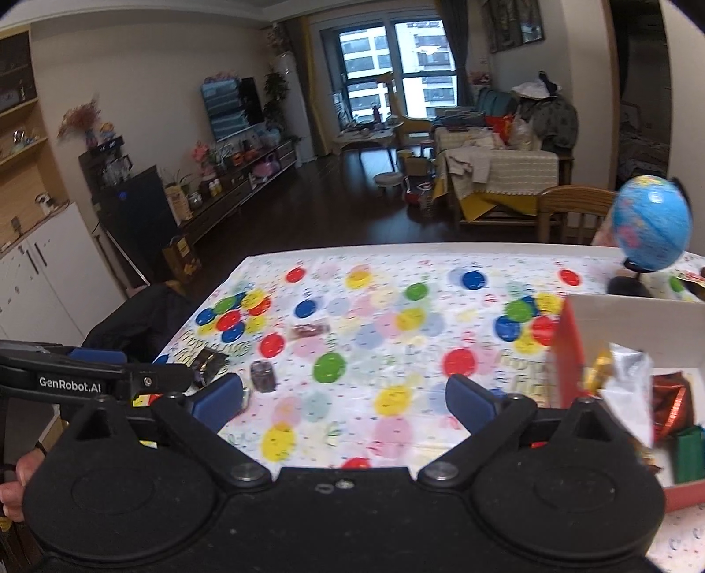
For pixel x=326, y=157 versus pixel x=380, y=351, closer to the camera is pixel x=380, y=351.
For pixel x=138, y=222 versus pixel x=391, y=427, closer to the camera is pixel x=391, y=427.
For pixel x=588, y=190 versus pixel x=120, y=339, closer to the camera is pixel x=120, y=339.
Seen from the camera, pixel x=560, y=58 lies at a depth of 128.3 centimetres.
